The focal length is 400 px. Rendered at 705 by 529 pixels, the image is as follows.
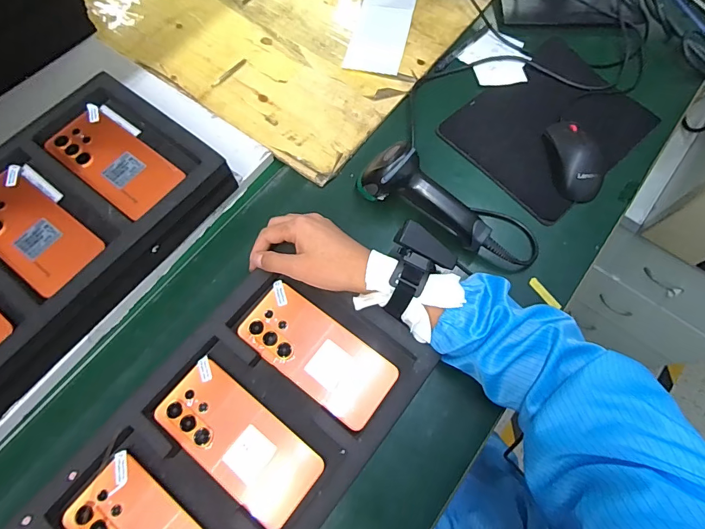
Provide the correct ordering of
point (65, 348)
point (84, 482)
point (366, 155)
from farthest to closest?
1. point (366, 155)
2. point (65, 348)
3. point (84, 482)

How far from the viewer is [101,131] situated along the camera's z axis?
1.586ft

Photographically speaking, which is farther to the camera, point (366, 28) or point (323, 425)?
point (366, 28)

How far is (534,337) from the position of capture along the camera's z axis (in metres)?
0.37

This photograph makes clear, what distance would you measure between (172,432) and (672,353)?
1028 millimetres

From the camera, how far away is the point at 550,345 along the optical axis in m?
0.36

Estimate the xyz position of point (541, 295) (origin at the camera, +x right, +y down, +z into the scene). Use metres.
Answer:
(0.224, 0.037, 0.467)

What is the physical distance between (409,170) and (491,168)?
0.491ft

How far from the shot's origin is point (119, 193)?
44.8 centimetres

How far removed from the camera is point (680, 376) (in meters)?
1.14

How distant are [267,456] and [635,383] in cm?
34.1

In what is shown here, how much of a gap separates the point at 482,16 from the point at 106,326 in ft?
2.28

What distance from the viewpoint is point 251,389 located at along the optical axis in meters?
0.42

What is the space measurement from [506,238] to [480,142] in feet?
0.48

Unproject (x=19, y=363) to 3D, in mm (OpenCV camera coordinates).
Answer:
(-323, 97, 387)

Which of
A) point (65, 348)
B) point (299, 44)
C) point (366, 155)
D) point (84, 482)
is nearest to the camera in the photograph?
point (84, 482)

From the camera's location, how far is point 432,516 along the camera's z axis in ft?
1.29

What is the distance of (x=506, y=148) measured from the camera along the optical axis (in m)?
0.55

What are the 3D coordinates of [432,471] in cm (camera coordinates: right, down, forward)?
(8.3, 21.3, 40.6)

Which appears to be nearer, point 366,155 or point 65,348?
point 65,348

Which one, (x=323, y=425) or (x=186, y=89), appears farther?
(x=186, y=89)

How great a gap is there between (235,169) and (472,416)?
40.6cm

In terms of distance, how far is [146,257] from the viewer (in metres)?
0.44
